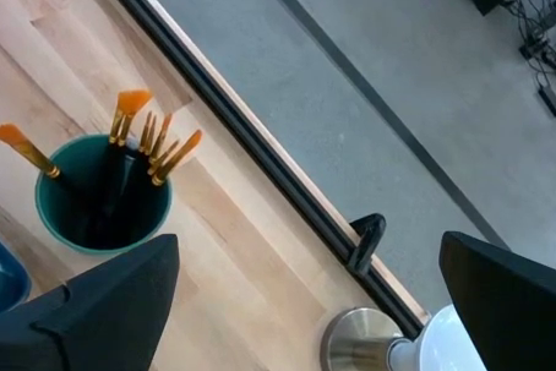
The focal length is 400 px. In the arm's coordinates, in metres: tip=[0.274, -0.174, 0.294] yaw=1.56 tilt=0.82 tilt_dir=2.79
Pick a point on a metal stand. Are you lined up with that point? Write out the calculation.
Metal stand: at (353, 358)
Spot straight below the gripper: (184, 323)
Offset right in the picture ≈ 0.174 m
Offset up in the picture ≈ -0.030 m
Picture right, in the arm's axes = (cos(yaw), sin(yaw)) = (cos(1.56), sin(1.56)) = (0.011, 1.000)
Picture up, in the arm's axes = (-sin(yaw), cos(yaw)) = (-1.000, 0.011)
Move = offset right × picture right + offset up × picture up = 0.174 × (0.011, 1.000) + (-0.030) × (-1.000, 0.011) = (0.032, 0.174) m
Target = tip + move = (0.274, -0.174) + (0.032, 0.174) = (0.306, 0.000) m
Length of the move = √(0.032² + 0.174²) = 0.177 m
Lined up (within 0.02 m)? 0.177 ≥ 0.02, so no
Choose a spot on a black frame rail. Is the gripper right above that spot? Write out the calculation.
Black frame rail: at (277, 172)
Spot straight below the gripper: (184, 323)
Offset right in the picture ≈ 0.088 m
Offset up in the picture ≈ 0.168 m
Picture right, in the arm's axes = (cos(yaw), sin(yaw)) = (cos(1.56), sin(1.56)) = (0.011, 1.000)
Picture up, in the arm's axes = (-sin(yaw), cos(yaw)) = (-1.000, 0.011)
Move = offset right × picture right + offset up × picture up = 0.088 × (0.011, 1.000) + 0.168 × (-1.000, 0.011) = (-0.167, 0.090) m
Target = tip + move = (0.274, -0.174) + (-0.167, 0.090) = (0.107, -0.084) m
Length of the move = √((-0.167)² + 0.090²) = 0.190 m
Lined up (within 0.02 m)? 0.190 ≥ 0.02, so no
